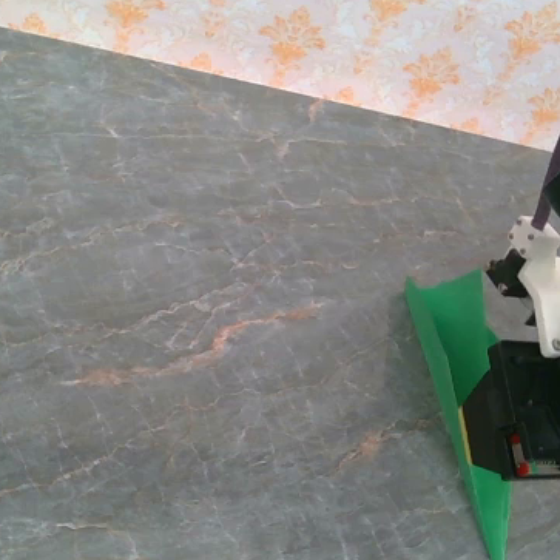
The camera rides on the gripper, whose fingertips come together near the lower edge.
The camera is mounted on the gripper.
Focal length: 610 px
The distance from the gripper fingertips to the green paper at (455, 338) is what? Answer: Around 344 mm.
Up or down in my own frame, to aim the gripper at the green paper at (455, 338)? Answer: Down.
